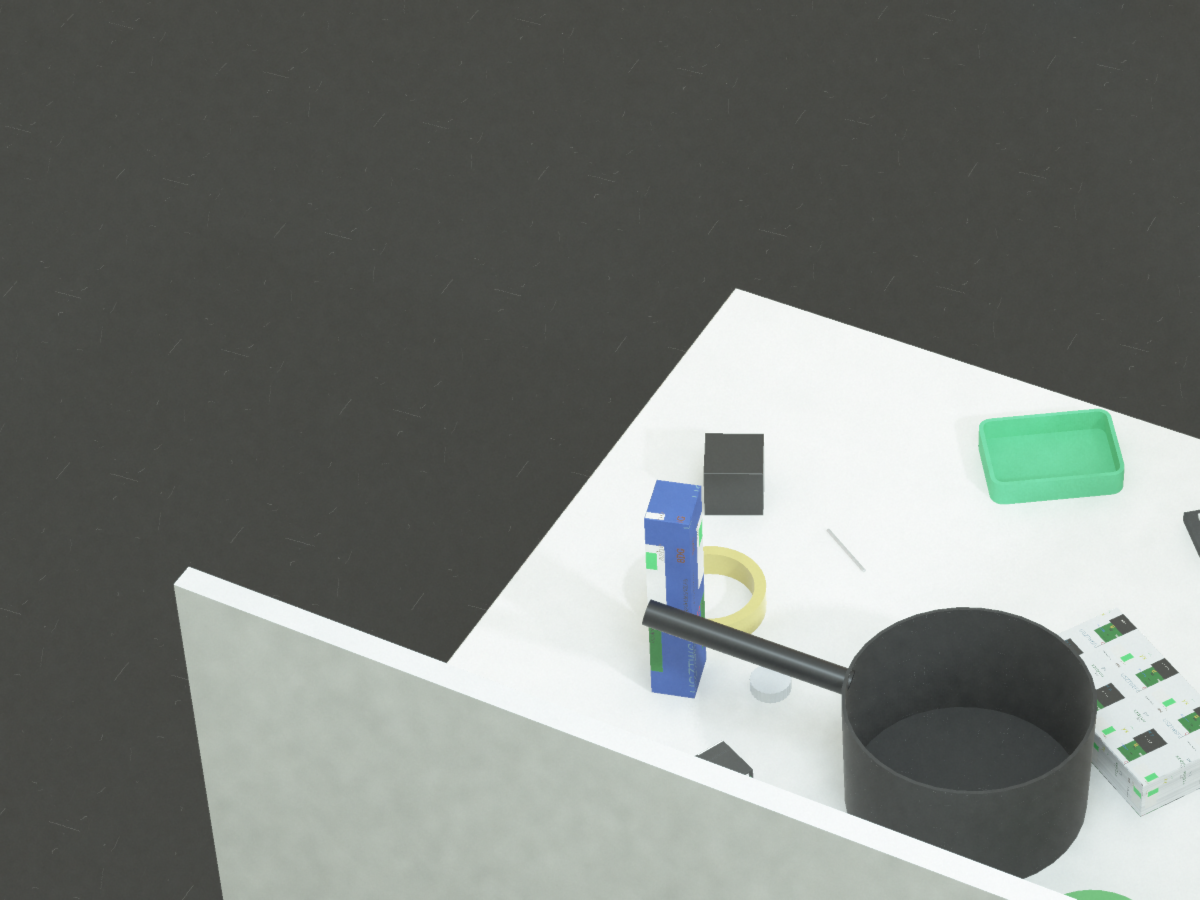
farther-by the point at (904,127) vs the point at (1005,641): 165 cm
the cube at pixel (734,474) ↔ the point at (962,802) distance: 46 cm
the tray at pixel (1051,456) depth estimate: 355 cm
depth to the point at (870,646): 324 cm
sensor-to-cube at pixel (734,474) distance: 348 cm
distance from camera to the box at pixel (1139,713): 328 cm
